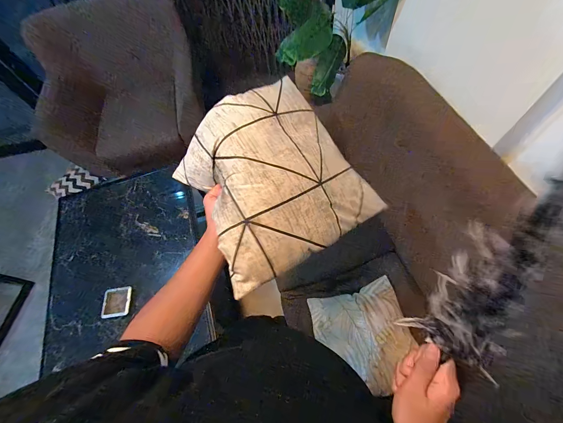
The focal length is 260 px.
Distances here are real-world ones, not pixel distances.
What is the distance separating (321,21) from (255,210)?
114.0 cm

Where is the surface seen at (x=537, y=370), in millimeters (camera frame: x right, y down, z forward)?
(702, 436, 704)

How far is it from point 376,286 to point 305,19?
1161mm

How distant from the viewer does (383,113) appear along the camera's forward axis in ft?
3.304

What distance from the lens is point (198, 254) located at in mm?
453

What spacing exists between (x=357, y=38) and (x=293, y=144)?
1.284 metres

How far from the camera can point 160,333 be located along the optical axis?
0.391m

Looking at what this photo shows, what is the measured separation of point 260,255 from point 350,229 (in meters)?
0.195

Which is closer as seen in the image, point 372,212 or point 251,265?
point 251,265

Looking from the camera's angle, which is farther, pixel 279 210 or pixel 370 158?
pixel 370 158

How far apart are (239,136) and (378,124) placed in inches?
30.79

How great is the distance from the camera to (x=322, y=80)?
120.1 centimetres

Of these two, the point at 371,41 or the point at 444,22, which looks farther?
the point at 371,41

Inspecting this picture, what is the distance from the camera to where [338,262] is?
111.8cm

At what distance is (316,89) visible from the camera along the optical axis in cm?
121.5

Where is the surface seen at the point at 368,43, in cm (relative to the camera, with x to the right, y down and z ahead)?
(46.3, -89.1, 137.5)

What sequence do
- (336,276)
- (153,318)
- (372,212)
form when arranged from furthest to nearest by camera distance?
(336,276) → (372,212) → (153,318)

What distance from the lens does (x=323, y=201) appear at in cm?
45.5

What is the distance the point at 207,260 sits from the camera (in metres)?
0.451

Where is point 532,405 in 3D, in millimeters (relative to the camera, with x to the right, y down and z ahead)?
(680, 526, 695)

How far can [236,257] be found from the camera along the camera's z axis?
0.402 m

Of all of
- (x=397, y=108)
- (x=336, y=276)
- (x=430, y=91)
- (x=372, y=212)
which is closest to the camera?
(x=372, y=212)

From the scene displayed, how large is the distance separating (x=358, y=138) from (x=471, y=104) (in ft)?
1.449
